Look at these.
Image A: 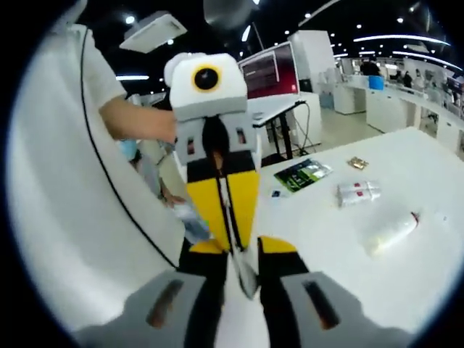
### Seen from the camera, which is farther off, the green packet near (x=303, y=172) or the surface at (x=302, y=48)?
That would be the surface at (x=302, y=48).

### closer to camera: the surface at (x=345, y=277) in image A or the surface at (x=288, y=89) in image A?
Should be the surface at (x=345, y=277) in image A.

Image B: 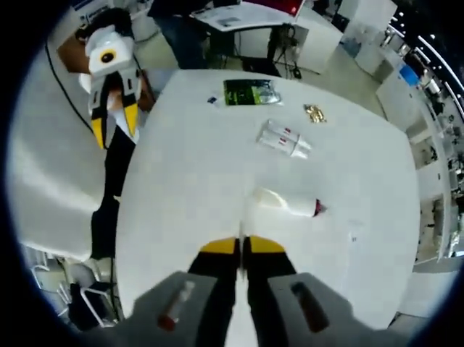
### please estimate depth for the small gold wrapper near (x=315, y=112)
I'd say 39 cm.

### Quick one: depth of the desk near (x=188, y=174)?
That's 31 cm.

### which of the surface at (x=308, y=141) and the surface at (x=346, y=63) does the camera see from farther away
The surface at (x=346, y=63) is further.

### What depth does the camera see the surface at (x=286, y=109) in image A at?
Estimated at 47 cm.

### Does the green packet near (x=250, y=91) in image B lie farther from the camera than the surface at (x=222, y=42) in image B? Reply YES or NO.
NO.

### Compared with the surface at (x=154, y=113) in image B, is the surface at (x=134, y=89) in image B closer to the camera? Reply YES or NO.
YES.

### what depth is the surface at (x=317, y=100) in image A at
It's roughly 169 cm from the lens.

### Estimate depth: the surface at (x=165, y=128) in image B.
Depth: 34 cm.

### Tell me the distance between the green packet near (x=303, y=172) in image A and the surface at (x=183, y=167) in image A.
It comes to 40 cm.

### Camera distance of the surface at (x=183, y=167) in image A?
About 11 cm.

